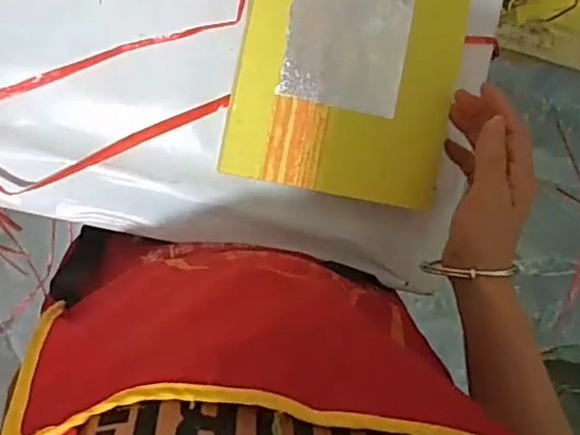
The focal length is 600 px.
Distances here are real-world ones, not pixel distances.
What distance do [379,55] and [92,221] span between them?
0.809ft

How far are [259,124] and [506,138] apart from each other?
16.8cm

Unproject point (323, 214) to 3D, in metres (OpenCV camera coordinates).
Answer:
(0.024, -0.006, 0.460)

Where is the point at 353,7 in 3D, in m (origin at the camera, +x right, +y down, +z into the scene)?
(0.046, -0.157, 0.421)

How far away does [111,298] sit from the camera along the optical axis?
33.4 centimetres

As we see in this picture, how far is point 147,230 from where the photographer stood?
0.461m

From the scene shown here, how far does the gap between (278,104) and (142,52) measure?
0.116 m

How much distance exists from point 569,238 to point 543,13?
24.41 inches

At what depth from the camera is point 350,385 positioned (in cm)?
25.4

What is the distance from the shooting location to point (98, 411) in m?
0.212

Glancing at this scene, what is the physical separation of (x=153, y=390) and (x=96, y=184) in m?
0.258

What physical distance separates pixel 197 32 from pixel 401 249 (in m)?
0.234

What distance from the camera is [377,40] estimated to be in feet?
1.402

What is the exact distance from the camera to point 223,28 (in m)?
0.442

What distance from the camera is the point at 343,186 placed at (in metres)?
0.438

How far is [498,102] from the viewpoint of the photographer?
0.399 meters

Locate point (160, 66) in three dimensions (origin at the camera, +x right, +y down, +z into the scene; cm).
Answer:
(-10.1, -11.9, 44.5)

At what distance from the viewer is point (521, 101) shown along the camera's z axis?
1.466 meters
